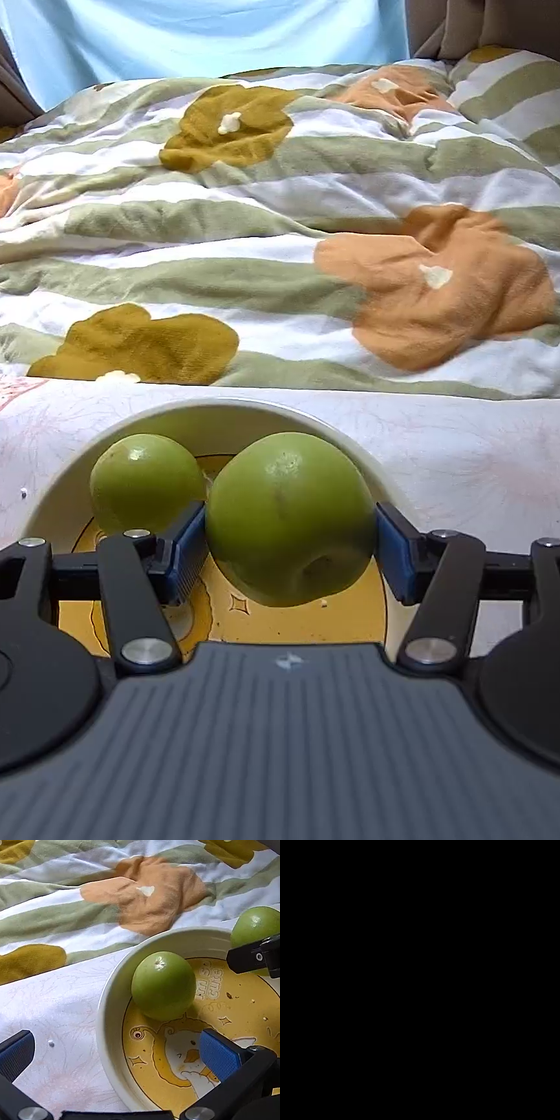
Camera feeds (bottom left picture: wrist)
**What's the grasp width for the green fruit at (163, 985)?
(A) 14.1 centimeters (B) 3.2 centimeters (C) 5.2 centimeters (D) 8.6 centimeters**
C

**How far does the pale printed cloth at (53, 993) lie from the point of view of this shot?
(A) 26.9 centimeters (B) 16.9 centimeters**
A

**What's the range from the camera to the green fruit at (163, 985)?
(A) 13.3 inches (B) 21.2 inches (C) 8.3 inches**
C

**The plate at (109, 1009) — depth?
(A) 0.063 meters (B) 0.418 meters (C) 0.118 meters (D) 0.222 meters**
D

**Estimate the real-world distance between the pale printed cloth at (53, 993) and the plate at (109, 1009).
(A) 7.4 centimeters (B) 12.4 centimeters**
A

